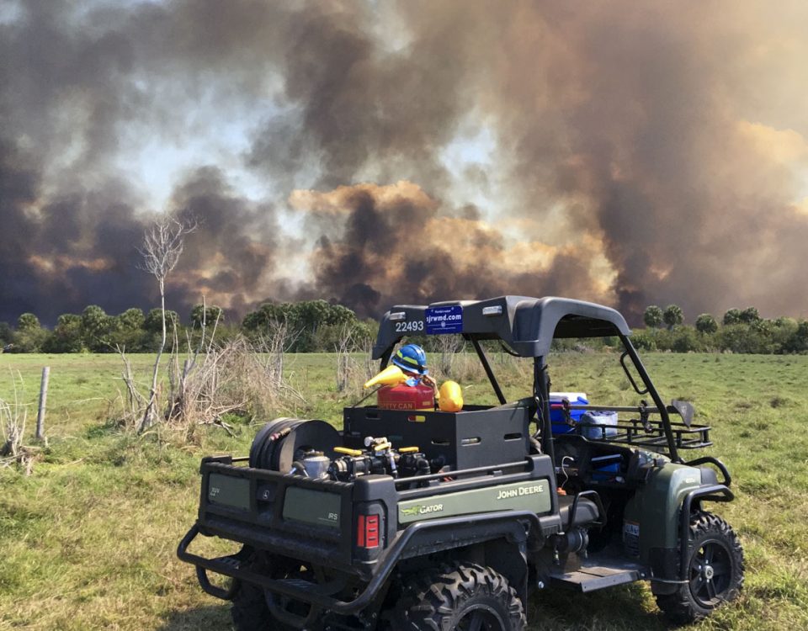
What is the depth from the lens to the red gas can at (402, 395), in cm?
486.3
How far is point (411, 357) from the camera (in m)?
5.039
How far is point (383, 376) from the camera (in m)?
4.879
